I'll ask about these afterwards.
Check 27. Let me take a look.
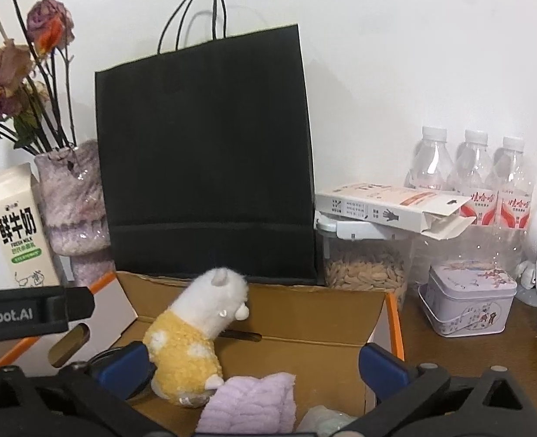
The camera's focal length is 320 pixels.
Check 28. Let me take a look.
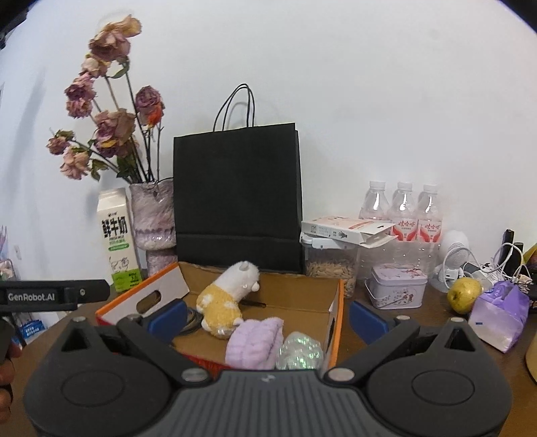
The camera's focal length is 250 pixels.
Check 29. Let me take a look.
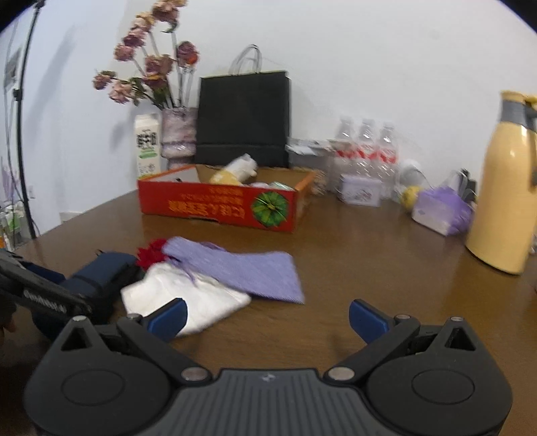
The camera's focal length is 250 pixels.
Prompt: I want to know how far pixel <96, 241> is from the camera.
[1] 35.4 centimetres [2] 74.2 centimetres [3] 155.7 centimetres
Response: [1]

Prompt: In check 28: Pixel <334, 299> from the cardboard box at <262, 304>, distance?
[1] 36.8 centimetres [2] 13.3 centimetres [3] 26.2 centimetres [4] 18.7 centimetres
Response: [2]

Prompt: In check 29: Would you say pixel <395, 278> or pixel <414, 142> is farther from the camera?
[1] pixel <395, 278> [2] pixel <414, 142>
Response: [2]

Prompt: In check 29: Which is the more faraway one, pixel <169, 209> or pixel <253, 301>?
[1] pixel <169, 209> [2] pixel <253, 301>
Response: [1]

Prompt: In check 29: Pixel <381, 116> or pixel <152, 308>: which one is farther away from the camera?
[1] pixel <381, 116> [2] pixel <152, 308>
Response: [1]

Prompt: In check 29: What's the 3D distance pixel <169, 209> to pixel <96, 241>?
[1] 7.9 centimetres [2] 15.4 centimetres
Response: [2]

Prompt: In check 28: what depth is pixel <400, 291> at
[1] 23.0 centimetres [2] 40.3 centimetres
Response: [2]

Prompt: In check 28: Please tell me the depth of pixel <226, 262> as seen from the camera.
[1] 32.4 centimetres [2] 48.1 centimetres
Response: [2]

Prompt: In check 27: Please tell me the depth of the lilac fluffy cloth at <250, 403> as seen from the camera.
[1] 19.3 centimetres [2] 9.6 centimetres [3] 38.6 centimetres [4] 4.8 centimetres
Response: [1]

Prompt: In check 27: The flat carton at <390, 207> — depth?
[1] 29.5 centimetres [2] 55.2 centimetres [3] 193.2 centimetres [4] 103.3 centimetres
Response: [1]

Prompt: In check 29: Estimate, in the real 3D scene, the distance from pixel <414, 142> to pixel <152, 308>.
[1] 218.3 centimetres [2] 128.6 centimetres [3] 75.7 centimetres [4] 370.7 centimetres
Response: [3]

